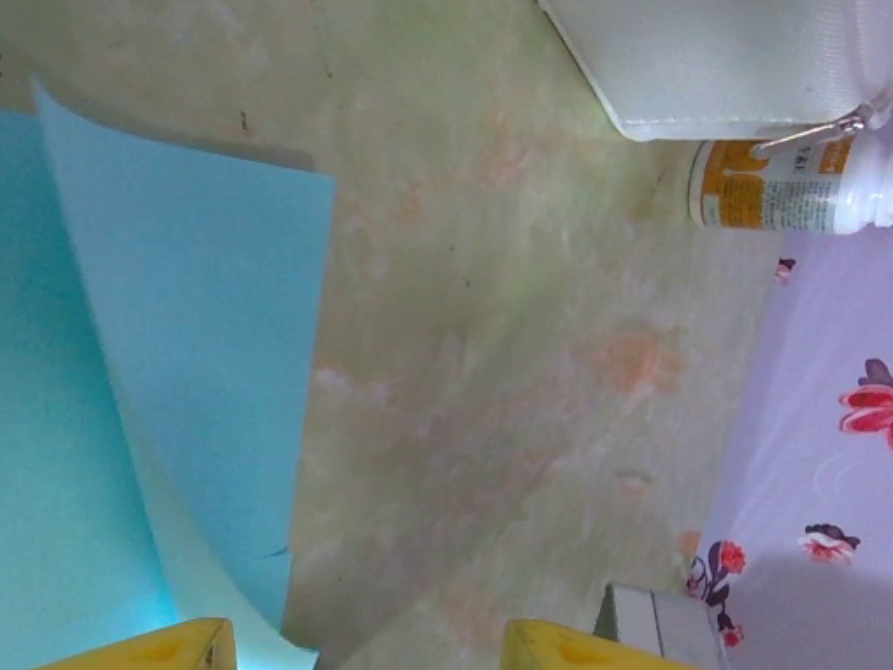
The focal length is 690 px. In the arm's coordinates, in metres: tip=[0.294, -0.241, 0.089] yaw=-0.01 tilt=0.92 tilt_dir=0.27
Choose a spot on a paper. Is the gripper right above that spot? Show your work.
Paper: at (11, 551)
Where the gripper would land: (81, 470)
Gap right in the picture ≈ -0.016 m
Gap up in the picture ≈ -0.012 m
Picture right, in the arm's axes = (cos(yaw), sin(yaw)) = (cos(-0.01), sin(-0.01)) = (1.000, -0.010)
Picture up, in the arm's axes = (-sin(yaw), cos(yaw)) = (0.010, 1.000)
Move = gap right * picture right + gap up * picture up = -0.016 * (1.000, -0.010) + (-0.012) * (0.010, 1.000) = (-0.016, -0.012) m
Goal = tip + move = (0.294, -0.241) + (-0.016, -0.012) = (0.278, -0.253) m
Distance to move = sqrt((-0.016)^2 + (-0.012)^2) = 0.02000 m
Lined up (within 0.02 m)? 0.02000 >= 0.02, so no
